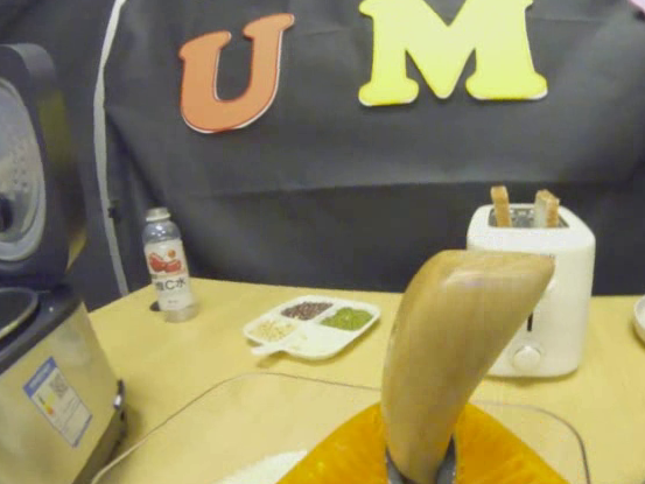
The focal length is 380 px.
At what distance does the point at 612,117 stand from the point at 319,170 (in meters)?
0.57

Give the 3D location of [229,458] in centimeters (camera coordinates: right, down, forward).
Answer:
(-9.3, 20.5, 26.5)

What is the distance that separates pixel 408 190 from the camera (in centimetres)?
66.7

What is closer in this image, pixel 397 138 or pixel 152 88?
pixel 397 138

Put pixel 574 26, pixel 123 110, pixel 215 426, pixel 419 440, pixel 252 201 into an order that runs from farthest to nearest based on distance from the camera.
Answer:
pixel 123 110 → pixel 252 201 → pixel 574 26 → pixel 215 426 → pixel 419 440

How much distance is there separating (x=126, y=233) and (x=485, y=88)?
3.207 ft

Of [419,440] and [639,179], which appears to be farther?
[639,179]

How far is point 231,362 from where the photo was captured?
1.456 feet

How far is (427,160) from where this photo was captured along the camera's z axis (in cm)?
65.0

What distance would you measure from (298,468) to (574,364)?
0.35 meters

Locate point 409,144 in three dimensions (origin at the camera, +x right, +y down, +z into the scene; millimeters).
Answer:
(155, -207, 658)

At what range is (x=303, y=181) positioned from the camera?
0.75 meters

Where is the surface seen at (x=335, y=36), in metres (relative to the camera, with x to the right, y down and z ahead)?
(-0.001, -0.479, 0.670)

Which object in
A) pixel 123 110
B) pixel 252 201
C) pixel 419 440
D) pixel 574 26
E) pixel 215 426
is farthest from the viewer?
pixel 123 110

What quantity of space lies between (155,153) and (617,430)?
1.07 metres

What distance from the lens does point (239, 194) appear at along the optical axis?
0.81 metres

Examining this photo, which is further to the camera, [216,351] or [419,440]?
[216,351]

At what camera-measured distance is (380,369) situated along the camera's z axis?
0.40 metres

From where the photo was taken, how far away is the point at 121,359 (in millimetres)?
462

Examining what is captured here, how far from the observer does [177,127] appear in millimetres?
852

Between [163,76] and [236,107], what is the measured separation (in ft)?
0.98

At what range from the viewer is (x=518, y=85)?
0.56 m

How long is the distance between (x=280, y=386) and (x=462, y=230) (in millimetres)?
447
